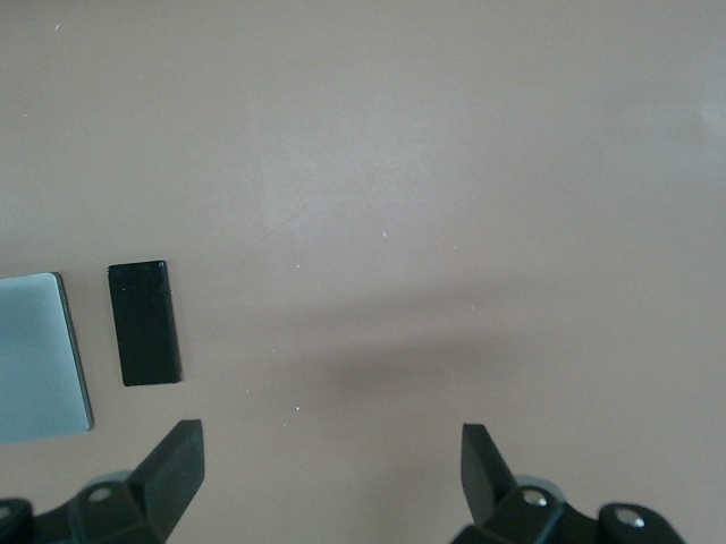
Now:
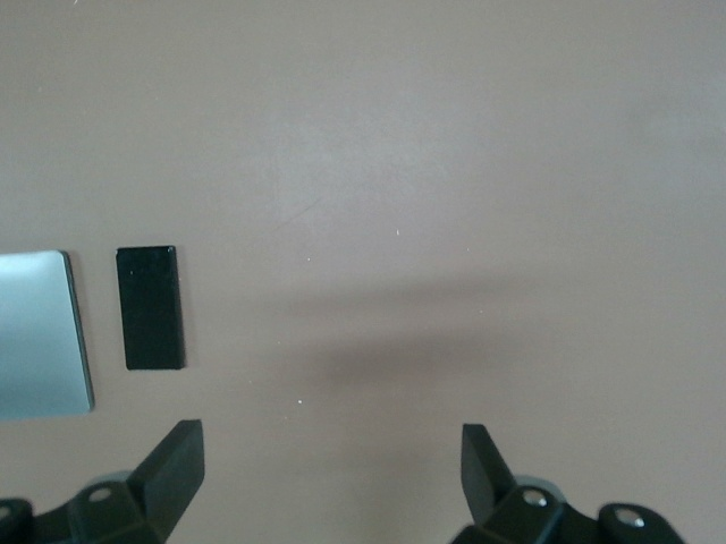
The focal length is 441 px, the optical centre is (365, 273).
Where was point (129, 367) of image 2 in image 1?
[126, 384]
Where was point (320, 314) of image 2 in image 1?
[313, 320]
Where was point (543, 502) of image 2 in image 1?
on the gripper
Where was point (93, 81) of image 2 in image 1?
[77, 103]
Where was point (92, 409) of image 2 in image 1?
[91, 428]
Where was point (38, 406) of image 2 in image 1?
[37, 428]
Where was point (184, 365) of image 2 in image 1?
[180, 378]
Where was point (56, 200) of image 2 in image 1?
[46, 222]
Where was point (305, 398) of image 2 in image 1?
[303, 405]
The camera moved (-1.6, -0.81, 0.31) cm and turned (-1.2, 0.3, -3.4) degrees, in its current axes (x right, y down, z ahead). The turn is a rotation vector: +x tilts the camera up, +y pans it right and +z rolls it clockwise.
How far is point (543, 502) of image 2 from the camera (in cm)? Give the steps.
Match in image 1: it moves with the camera, so can't triangulate
Estimated depth ≈ 10.2 cm
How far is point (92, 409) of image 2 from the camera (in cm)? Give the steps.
Match in image 1: (91, 428)
Lens distortion: small
With the camera's turn undone = (91, 428) rotated by (1.2, -0.3, 3.4) degrees = (81, 402)
Shift in x = 81 - 92 = -11 px
Pixels from centre = 81 - 365 = -284 px
Depth = (focal length · move right - pixels from centre · move ahead) / shift = (441 · (-1.6) - (-284) · 0.31) / (-11) = (-705.6 - (-88.04)) / (-11) = -617.56 / (-11) = 56.1 cm
